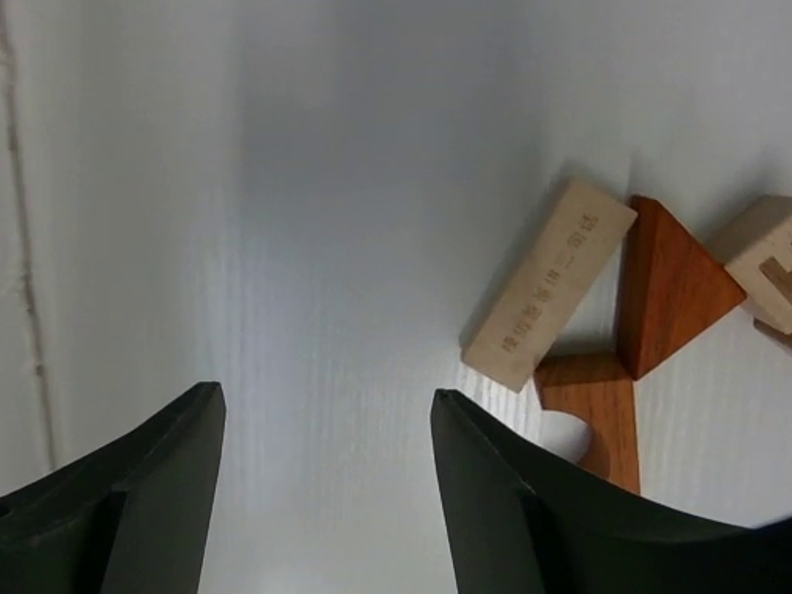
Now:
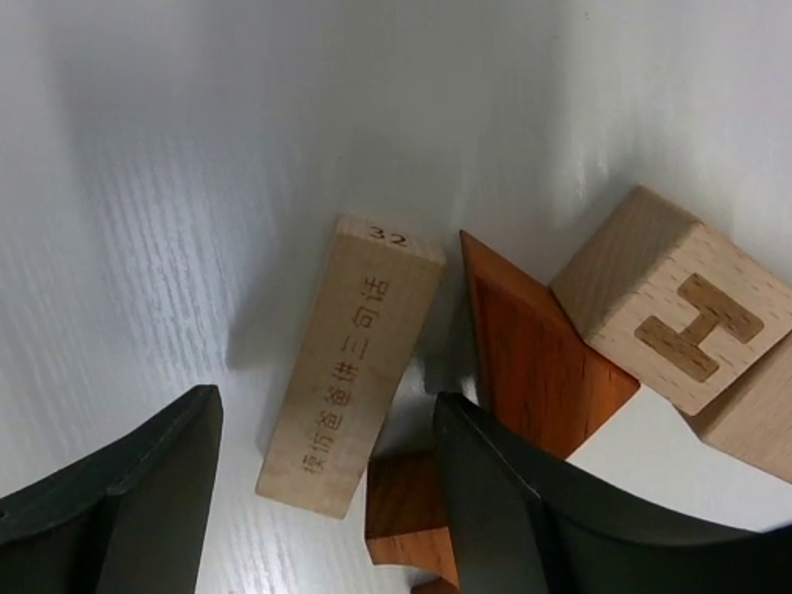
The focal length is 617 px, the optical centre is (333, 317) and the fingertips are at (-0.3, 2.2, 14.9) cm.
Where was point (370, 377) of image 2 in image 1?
[568, 283]
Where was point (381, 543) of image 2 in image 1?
[553, 391]
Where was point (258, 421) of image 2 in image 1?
[474, 308]
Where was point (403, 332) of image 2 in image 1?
[599, 254]
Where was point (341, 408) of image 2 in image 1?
[542, 304]
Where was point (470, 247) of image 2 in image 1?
[652, 210]
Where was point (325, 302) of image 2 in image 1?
[553, 226]
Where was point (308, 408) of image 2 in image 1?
[518, 300]
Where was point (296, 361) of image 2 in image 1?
[519, 265]
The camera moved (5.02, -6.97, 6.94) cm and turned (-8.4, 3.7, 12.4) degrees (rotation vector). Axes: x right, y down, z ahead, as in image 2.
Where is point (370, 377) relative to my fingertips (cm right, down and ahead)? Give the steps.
Match in image 1: (568, 283)
Lens distortion: small
Without the rotation = (568, 283) rotated by (8.4, -3.7, -12.4) degrees = (506, 147)
Shift in y = 147 - 377 = -230 px
Pixels from centre = 147 - 317 = -170 px
Depth = (focal length · move down - pixels from centre · move ahead) / shift = (617 · (-6.97) - (-170) · 6.94) / (-230) = (-4300.49 - (-1179.8)) / (-230) = -3120.69 / (-230) = 13.6 cm
Right of the camera = (x - centre x) · depth / focal length = (370 - 333) · 13.6 / 617 = 0.8 cm
Down from the camera = (y - centre y) · depth / focal length = (377 - 317) · 13.6 / 617 = 1.3 cm
From the fingertips = (right, down, depth) - fingertips = (0.8, 1.3, 13.6) - (-0.3, 2.2, 14.9) = (1.1, -0.9, -1.3) cm
Between the fingers? maybe
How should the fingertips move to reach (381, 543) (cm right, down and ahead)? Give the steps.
Match in image 1: (553, 391)
Lens distortion: small
Without the rotation = (553, 391) rotated by (8.4, -3.7, -12.4) degrees = (510, 257)
Shift in y = 257 - 543 = -286 px
Pixels from centre = 257 - 317 = -60 px
Depth = (focal length · move down - pixels from centre · move ahead) / shift = (617 · (-6.97) - (-60) · 6.94) / (-286) = (-4300.49 - (-416.4)) / (-286) = -3884.09 / (-286) = 13.6 cm
Right of the camera = (x - centre x) · depth / focal length = (381 - 333) · 13.6 / 617 = 1.1 cm
Down from the camera = (y - centre y) · depth / focal length = (543 - 317) · 13.6 / 617 = 5.0 cm
From the fingertips = (right, down, depth) - fingertips = (1.1, 5.0, 13.6) - (-0.3, 2.2, 14.9) = (1.4, 2.8, -1.3) cm
Between the fingers? maybe
